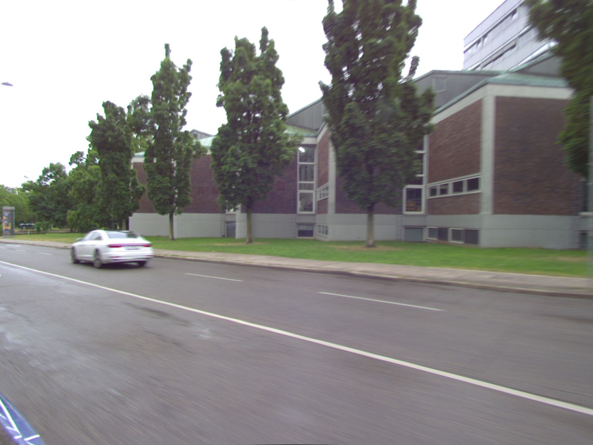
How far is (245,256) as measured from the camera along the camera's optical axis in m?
19.3

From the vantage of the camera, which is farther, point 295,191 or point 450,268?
point 295,191

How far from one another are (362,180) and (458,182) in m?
7.28

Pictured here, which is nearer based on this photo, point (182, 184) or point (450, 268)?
point (450, 268)

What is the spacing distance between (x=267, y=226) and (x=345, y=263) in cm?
1837

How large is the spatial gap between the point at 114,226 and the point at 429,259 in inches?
3041

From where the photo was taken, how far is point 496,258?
1516 cm

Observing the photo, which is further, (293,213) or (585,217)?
(293,213)

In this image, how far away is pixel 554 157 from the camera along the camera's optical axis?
19.8 metres

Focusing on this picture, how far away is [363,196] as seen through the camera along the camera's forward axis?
19.5m

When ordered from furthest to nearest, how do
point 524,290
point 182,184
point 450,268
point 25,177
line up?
point 25,177, point 182,184, point 450,268, point 524,290

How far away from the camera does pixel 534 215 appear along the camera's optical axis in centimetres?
1973

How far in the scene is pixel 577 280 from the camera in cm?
982

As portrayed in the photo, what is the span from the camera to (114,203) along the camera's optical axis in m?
38.2

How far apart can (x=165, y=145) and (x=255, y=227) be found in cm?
1024

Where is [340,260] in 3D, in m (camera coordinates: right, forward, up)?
(1.91, 15.95, -1.60)

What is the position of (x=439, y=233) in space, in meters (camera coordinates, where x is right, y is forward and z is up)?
(10.30, 26.78, -0.74)

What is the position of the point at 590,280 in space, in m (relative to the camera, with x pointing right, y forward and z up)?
(7.87, 9.93, -1.52)

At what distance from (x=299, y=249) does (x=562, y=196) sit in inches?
566

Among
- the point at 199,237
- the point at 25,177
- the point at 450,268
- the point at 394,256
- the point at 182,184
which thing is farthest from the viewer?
the point at 25,177

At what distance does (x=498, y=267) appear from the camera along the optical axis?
12.3 meters

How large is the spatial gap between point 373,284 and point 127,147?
35.5 m

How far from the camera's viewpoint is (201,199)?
39325 millimetres
